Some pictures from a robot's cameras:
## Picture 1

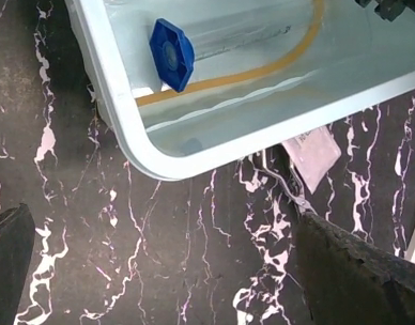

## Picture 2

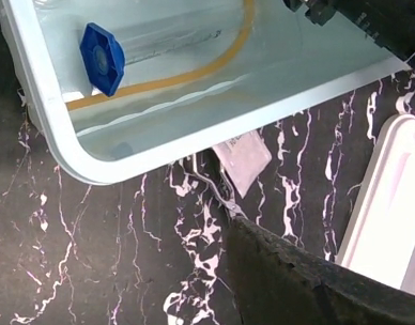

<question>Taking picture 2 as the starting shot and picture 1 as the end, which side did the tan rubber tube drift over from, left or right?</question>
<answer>left</answer>
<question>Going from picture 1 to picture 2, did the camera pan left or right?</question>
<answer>right</answer>
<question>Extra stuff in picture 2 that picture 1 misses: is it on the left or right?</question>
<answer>right</answer>
